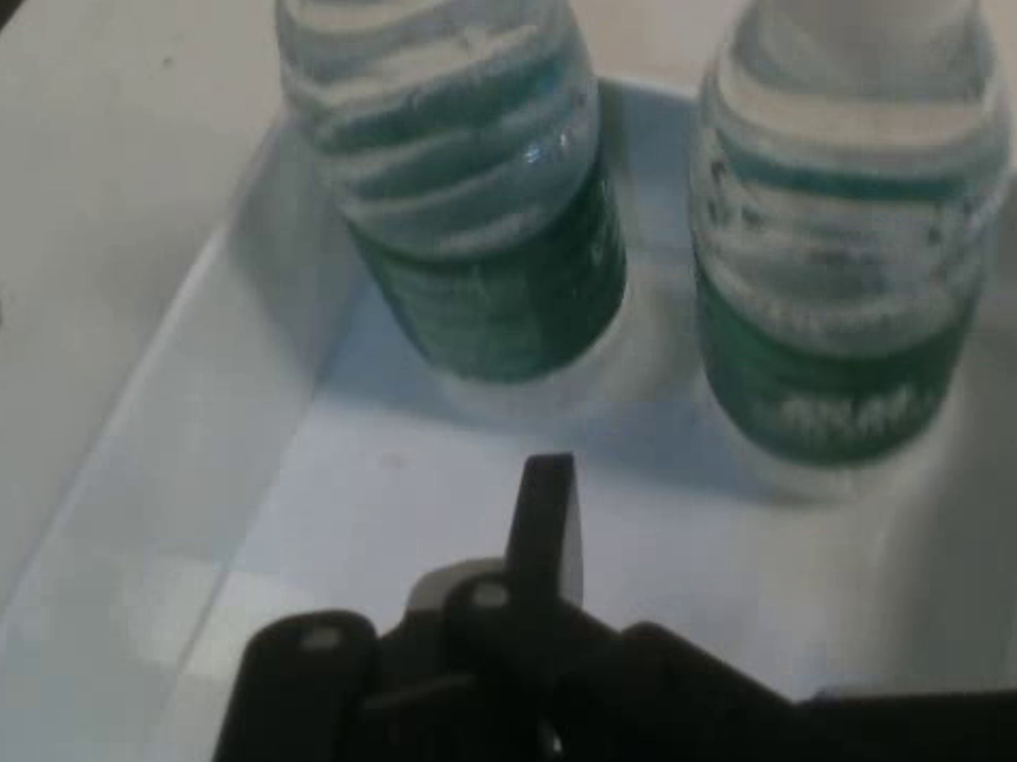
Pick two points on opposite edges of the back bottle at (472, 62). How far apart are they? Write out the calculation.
True span ≈ 5.9 cm
Edges: (285, 94), (584, 43)
Span in pixels = sqrt((584 - 285)^2 + (94 - 43)^2) = 303 px
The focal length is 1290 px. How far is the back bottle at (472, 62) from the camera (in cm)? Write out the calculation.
Depth = focal length * true span / span in pixels = 1290 * 5.9 / 303 = 25.1 cm
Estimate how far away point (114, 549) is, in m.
0.28
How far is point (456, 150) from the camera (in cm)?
24.2
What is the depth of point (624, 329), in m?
0.34
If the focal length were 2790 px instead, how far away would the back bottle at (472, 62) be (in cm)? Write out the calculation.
Depth = focal length * true span / span in pixels = 2790 * 5.9 / 303 = 54.3 cm
